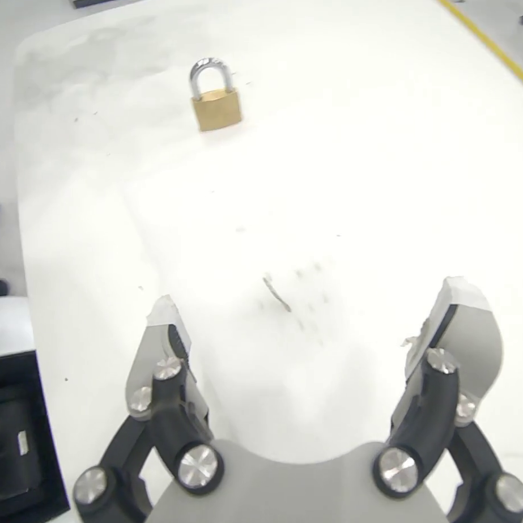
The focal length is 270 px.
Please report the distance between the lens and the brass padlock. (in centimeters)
25.7 cm.
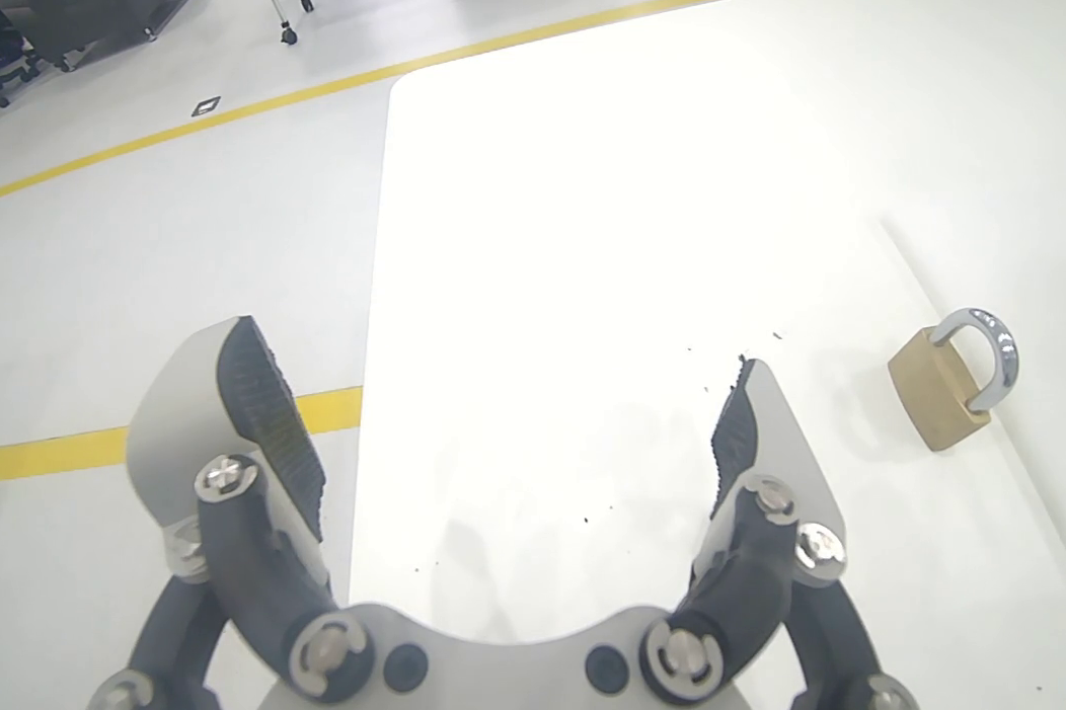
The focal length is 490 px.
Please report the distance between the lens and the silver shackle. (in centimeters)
17.2 cm.
